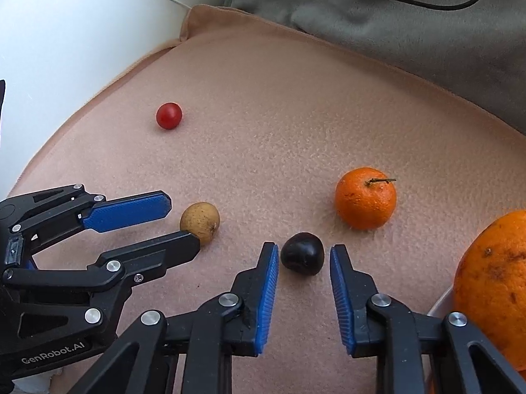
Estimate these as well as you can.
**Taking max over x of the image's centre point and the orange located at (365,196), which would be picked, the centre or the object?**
the object

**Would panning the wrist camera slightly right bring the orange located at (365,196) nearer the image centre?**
yes

